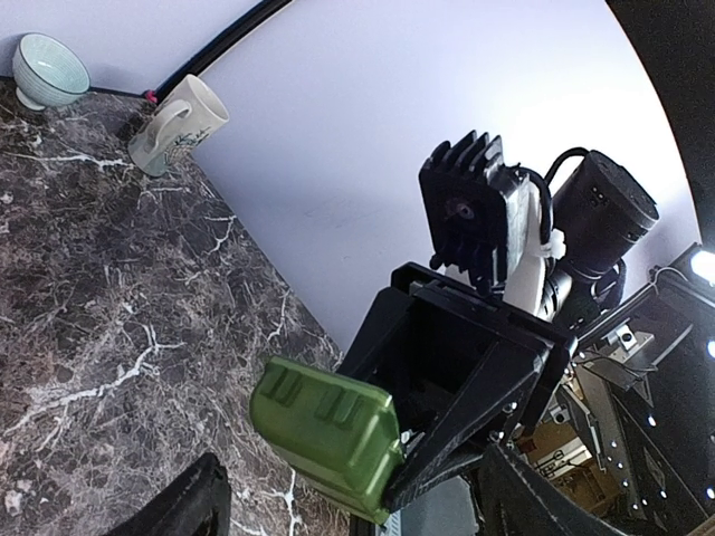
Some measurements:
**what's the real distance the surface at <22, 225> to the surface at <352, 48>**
64.9 cm

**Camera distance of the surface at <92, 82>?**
47.8 cm

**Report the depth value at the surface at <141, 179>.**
47.6 cm

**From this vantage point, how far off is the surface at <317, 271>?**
81.0 cm

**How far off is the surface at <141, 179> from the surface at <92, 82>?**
22.0 cm

